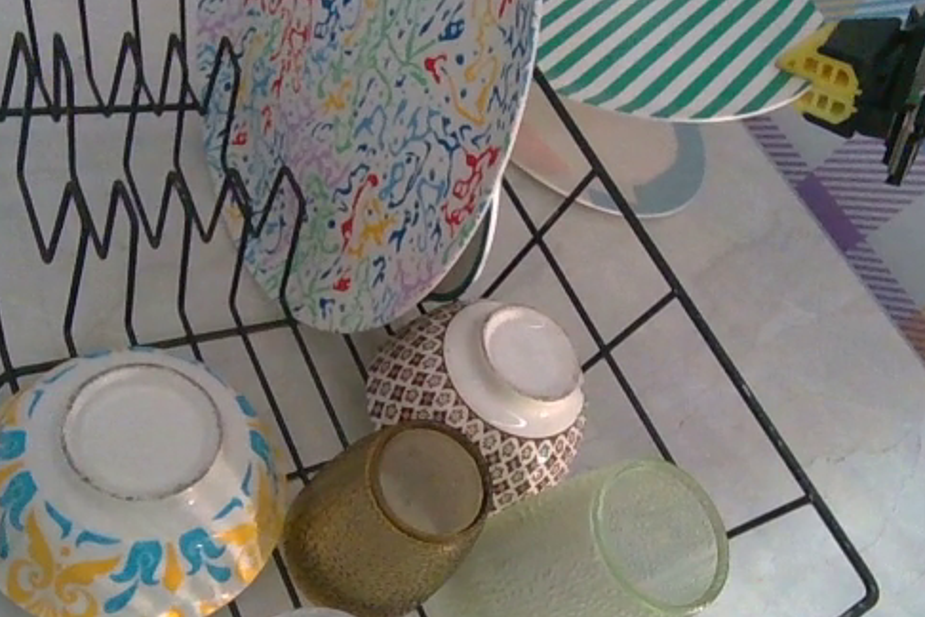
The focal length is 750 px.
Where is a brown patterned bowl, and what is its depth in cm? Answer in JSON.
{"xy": [486, 368], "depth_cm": 33.3}
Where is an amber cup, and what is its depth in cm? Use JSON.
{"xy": [385, 524], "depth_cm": 26.0}
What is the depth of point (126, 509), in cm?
25.0
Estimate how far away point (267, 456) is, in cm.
29.9
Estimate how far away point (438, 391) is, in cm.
33.7
